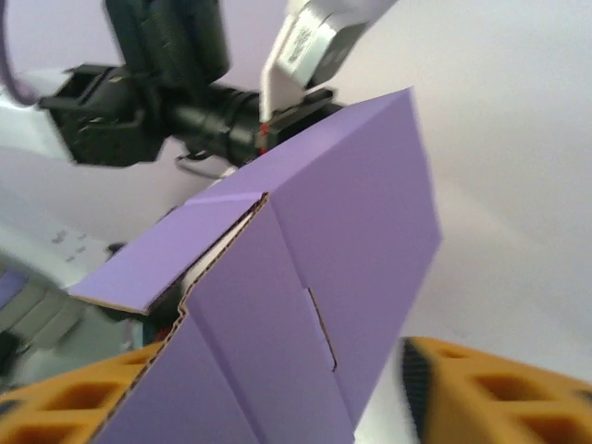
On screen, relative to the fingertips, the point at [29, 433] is lower.
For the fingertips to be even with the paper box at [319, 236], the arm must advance 4.9cm.
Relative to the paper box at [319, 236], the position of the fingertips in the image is lower.
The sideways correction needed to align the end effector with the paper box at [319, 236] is 0.7cm right.
